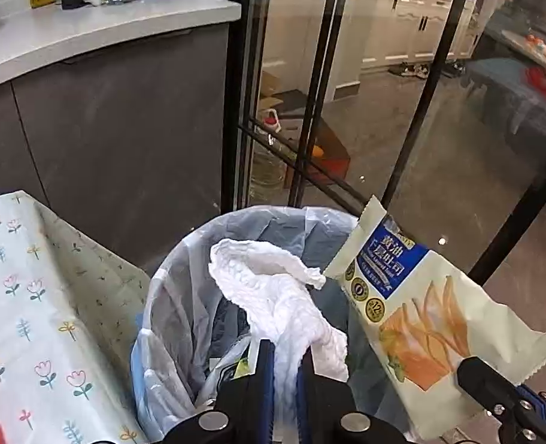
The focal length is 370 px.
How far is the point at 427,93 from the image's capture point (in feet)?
1.87

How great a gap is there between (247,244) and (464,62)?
20.84 inches

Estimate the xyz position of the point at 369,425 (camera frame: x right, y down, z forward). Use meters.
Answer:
(0.022, 0.046, 0.073)

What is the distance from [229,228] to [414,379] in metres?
0.21

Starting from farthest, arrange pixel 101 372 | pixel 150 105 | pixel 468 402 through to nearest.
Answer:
pixel 150 105 → pixel 101 372 → pixel 468 402

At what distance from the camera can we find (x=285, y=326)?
0.14 meters

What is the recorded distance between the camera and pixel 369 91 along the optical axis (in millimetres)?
672

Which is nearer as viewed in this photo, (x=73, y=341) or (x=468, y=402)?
(x=468, y=402)

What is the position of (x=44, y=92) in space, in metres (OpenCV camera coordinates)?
(-0.447, -0.263, 0.592)

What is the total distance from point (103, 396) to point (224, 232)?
17.7 cm

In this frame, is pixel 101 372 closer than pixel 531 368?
No

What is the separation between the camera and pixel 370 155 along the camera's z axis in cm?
73.7

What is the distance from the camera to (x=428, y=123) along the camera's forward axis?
0.60 metres

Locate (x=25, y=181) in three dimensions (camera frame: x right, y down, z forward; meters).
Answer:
(-0.541, -0.100, 0.673)

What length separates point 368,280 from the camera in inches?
8.98

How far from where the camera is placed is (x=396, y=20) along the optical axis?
0.55 metres

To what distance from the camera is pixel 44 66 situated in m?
0.56

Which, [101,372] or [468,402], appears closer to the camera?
[468,402]

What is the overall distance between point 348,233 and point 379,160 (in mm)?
425

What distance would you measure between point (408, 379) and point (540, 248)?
6.099 feet

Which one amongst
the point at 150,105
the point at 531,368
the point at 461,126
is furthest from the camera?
the point at 150,105

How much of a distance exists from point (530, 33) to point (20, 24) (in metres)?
1.06

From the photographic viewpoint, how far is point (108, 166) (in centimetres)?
81.7
